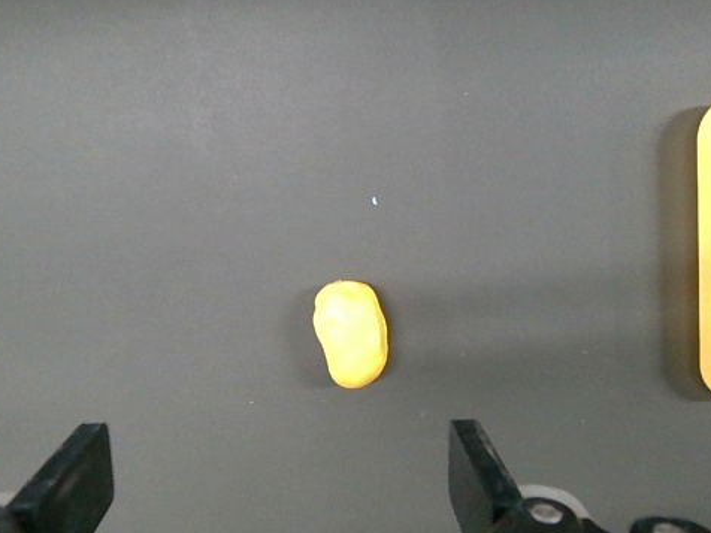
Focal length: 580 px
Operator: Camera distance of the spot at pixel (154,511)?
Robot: 22.4in
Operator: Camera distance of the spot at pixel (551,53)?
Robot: 19.9in
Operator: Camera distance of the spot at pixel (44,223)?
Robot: 20.5in
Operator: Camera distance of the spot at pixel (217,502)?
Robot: 22.4in
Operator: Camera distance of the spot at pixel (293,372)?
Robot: 21.7in
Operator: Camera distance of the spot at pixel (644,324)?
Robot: 21.5in
